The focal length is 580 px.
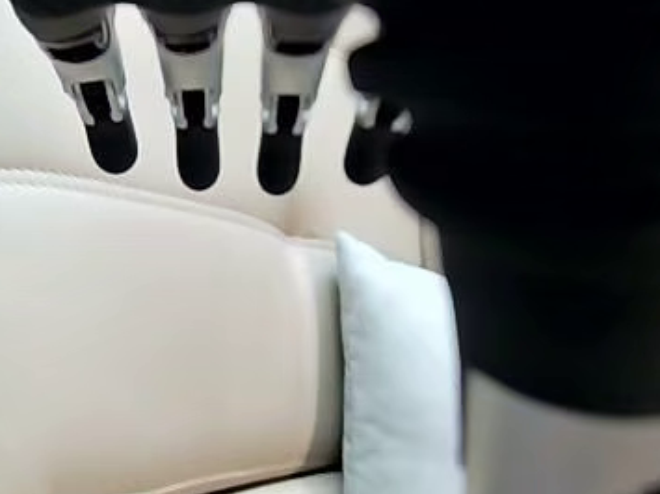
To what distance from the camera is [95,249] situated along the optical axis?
0.395 meters

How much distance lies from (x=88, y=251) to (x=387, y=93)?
1.203ft

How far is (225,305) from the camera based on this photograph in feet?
1.589

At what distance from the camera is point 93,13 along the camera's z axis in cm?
9.5

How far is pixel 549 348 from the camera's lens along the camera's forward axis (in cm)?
6.6

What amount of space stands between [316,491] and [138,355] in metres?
0.244

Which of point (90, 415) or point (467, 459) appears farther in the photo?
point (90, 415)

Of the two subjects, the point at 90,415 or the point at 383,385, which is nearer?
the point at 90,415

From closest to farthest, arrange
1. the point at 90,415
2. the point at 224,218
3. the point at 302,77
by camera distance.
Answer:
the point at 302,77 → the point at 90,415 → the point at 224,218

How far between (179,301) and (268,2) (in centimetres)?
38.5

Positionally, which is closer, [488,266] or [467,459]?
[488,266]

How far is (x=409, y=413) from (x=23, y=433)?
33.1cm

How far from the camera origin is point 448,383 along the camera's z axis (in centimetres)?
54.5

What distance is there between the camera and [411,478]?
53.2cm

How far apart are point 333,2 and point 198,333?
403 millimetres

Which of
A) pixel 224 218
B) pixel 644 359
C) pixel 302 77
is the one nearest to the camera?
pixel 644 359

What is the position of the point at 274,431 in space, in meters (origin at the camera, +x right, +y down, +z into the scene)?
(-0.051, 0.168, 0.516)

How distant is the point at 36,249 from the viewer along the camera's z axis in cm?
36.6

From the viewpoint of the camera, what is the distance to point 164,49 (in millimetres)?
117

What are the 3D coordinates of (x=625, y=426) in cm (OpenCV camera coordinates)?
(3.4, 2.1, 6.9)

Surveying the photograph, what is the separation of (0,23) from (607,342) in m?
0.429

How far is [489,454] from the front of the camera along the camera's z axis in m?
0.081

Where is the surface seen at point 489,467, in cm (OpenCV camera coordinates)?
(2.2, 3.1, 8.2)
